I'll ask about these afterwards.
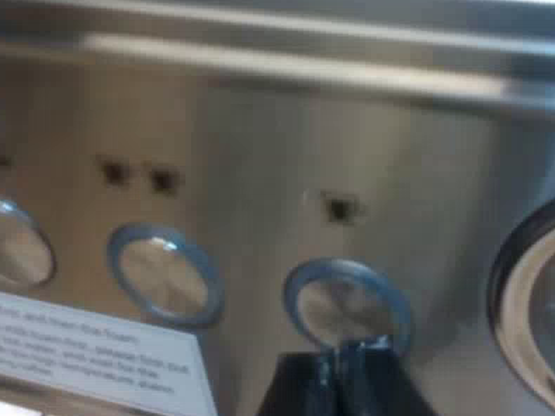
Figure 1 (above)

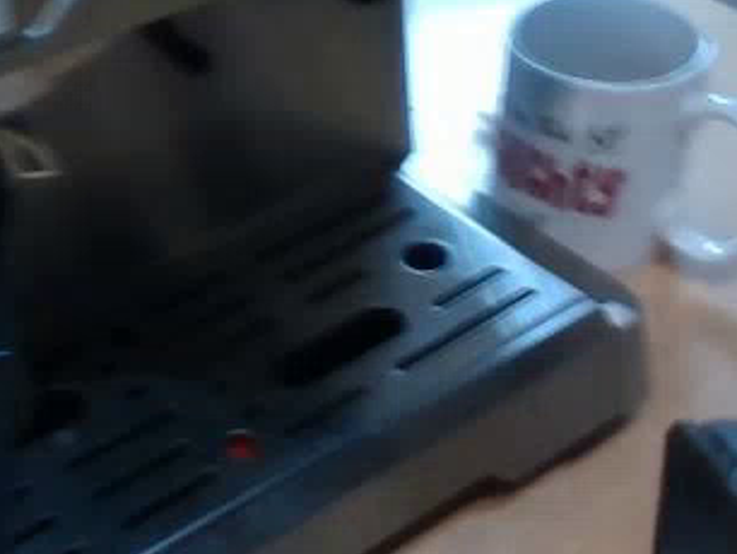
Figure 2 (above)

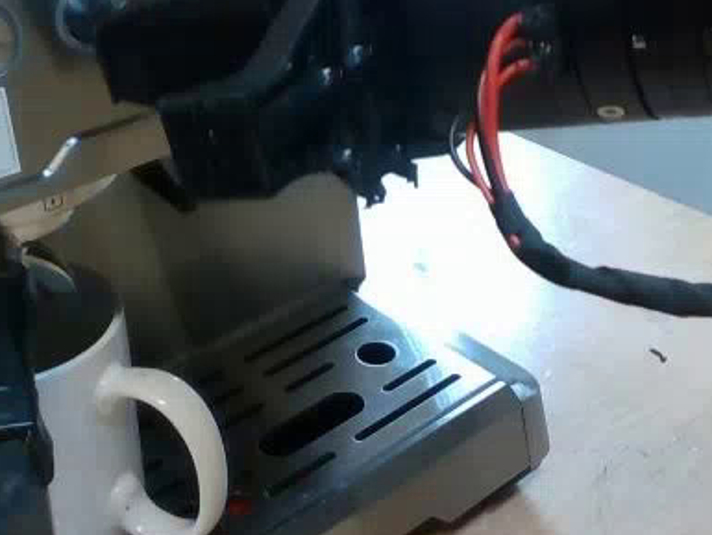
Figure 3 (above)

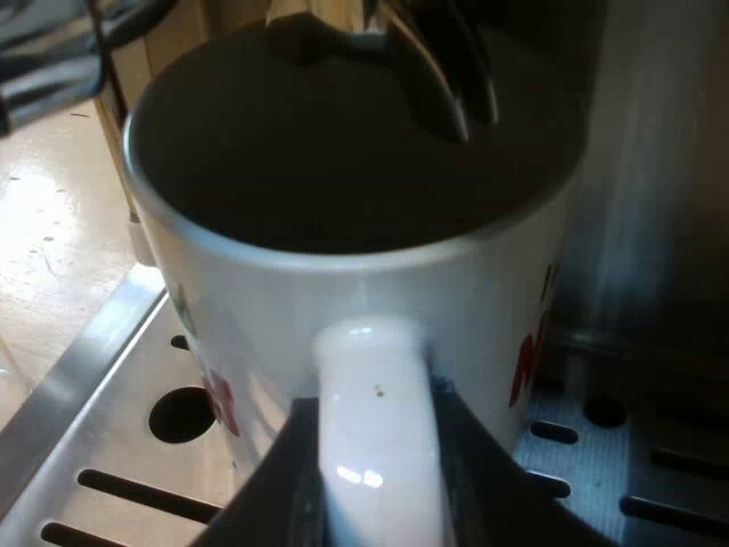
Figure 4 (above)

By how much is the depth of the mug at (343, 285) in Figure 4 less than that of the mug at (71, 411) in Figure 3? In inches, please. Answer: 10.8 inches.
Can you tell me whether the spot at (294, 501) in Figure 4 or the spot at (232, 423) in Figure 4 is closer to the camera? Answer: The spot at (294, 501) in Figure 4.
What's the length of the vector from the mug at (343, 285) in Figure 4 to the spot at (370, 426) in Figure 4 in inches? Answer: 0.8 inches.
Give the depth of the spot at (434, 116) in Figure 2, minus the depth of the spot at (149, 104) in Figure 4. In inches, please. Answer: 23.2 inches.
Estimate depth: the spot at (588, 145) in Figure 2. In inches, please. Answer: 22.7 inches.
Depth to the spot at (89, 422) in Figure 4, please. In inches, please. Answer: 7.6 inches.
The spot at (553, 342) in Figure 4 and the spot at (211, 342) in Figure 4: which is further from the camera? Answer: The spot at (553, 342) in Figure 4.
